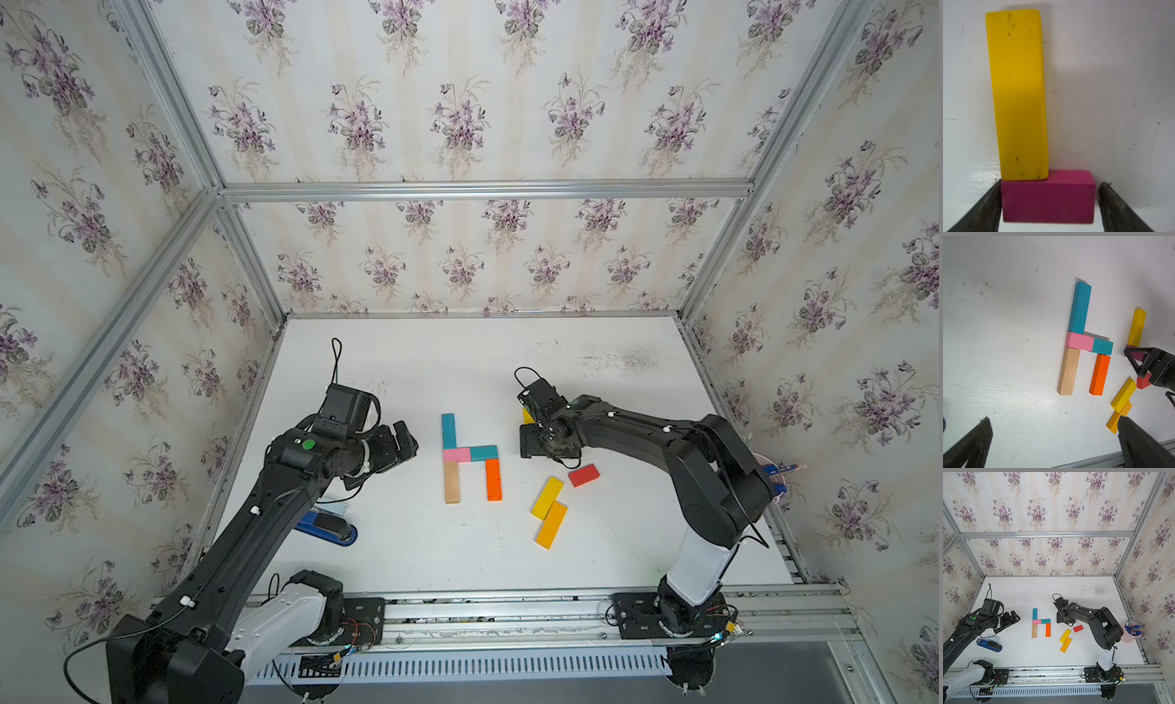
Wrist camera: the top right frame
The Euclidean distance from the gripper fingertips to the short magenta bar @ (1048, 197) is 1 centimeter.
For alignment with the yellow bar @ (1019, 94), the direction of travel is left.
